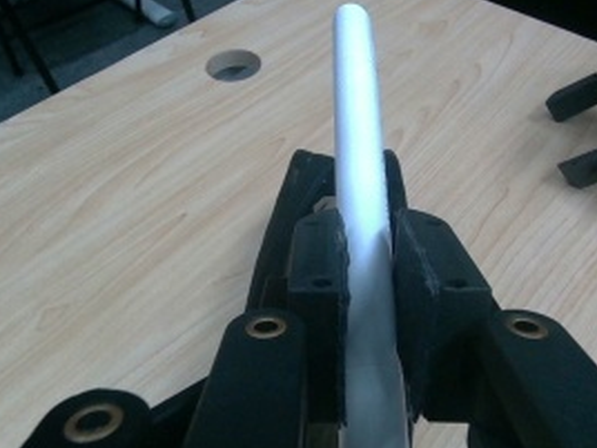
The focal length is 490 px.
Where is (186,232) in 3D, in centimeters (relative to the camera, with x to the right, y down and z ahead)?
(-7.4, 0.6, 32.6)

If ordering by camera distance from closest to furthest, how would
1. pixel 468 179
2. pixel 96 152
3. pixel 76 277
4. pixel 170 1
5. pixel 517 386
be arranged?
pixel 517 386
pixel 76 277
pixel 468 179
pixel 96 152
pixel 170 1

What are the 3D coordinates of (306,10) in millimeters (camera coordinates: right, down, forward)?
(9, -218, 498)

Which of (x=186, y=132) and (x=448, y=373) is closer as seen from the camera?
(x=448, y=373)

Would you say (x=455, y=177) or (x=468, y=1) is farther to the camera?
(x=468, y=1)

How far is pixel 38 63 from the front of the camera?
4.386ft

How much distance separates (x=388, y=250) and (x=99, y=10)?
76.53 inches

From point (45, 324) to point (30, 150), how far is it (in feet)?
0.53

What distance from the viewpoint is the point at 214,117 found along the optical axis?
40.0cm

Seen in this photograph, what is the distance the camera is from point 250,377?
0.206ft

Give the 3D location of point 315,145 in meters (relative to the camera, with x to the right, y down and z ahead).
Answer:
(0.013, -0.060, 0.373)

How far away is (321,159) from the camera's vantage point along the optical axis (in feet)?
0.88

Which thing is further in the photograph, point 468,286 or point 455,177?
point 455,177

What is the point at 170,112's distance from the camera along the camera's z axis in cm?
40.6

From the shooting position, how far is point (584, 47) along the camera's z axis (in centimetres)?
44.1

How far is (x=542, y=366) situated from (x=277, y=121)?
0.35 m

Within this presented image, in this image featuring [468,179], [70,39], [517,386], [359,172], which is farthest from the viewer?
[70,39]

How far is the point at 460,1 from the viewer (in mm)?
498

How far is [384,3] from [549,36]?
0.543 ft

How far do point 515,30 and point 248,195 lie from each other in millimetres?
321

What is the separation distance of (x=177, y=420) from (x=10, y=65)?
186.5 cm

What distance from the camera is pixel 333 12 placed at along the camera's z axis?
0.49 metres

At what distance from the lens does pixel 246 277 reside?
0.30 meters
